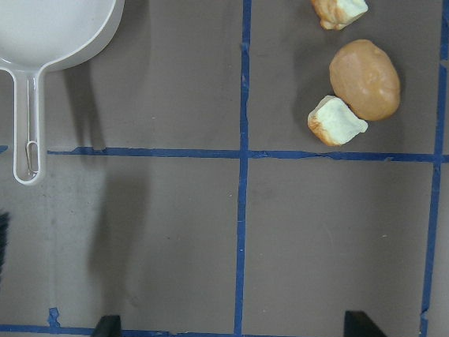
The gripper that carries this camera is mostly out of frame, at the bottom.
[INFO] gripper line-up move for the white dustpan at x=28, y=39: 0.228 m left, then 0.210 m up.
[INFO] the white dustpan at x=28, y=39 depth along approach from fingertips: 0.317 m.
